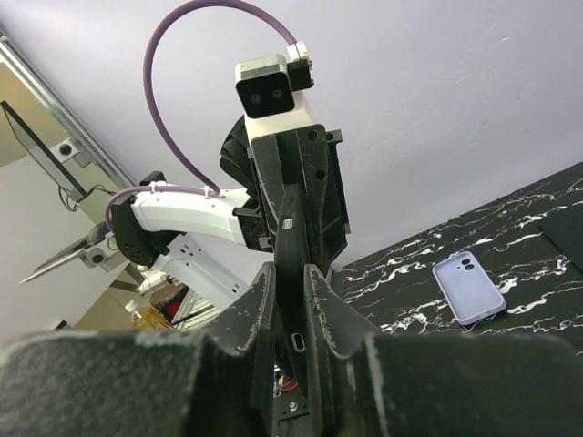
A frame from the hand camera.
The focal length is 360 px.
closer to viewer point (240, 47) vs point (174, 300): point (240, 47)
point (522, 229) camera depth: 63 centimetres
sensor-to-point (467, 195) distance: 78 centimetres
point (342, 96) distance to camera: 71 centimetres
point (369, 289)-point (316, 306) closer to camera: point (316, 306)
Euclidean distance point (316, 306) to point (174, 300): 169 centimetres
